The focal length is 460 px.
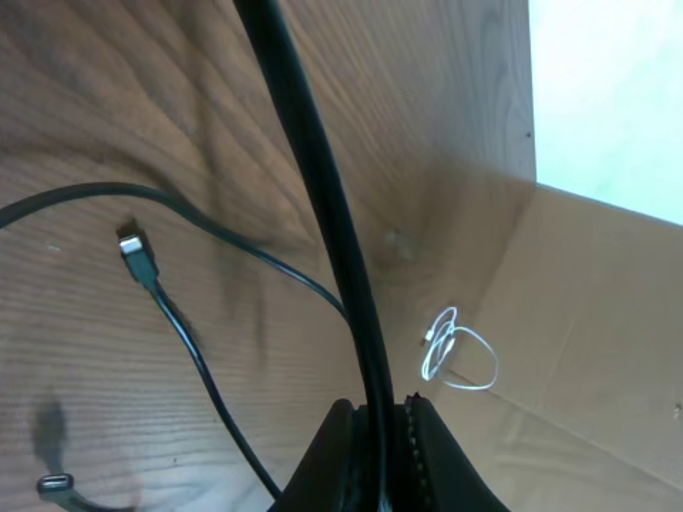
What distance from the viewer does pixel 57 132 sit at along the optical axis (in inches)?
6.38

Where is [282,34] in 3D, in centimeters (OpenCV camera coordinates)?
(-0.8, -3.1, 6.5)

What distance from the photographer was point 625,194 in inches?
30.63

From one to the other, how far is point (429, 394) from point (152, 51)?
738 mm

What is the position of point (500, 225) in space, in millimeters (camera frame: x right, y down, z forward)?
(271, -52, 770)

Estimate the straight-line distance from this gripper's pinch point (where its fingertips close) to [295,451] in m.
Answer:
0.366

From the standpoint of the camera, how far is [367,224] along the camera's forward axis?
1.226 feet

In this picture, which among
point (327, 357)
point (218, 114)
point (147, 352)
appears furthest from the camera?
point (327, 357)

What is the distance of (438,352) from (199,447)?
19.75 inches

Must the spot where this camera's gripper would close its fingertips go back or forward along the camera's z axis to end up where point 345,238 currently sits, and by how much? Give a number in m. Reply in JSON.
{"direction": "back", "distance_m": 0.021}

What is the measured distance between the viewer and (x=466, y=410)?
840 mm

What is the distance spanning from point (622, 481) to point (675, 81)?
0.612m

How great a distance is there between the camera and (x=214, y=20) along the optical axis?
0.193 meters

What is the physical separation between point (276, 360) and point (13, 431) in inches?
6.62

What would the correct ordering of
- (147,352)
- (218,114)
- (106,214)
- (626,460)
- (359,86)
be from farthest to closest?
(626,460)
(359,86)
(147,352)
(218,114)
(106,214)

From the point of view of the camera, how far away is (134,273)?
0.683 feet

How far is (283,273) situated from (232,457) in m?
0.145

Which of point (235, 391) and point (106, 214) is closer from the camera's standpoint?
point (106, 214)

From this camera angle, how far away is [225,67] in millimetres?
206

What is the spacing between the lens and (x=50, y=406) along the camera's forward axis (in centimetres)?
20.0

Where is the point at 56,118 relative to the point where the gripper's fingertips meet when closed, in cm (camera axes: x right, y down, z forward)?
(-10.1, -8.0, 6.5)

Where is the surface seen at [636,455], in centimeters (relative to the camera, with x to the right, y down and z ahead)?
(48.2, 32.7, 71.4)

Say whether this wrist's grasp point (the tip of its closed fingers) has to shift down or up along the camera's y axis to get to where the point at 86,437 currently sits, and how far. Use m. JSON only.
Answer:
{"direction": "down", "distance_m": 0.050}

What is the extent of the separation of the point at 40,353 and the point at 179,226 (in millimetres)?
74

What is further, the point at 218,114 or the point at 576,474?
the point at 576,474

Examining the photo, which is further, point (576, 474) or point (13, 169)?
point (576, 474)

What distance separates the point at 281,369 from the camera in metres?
0.346
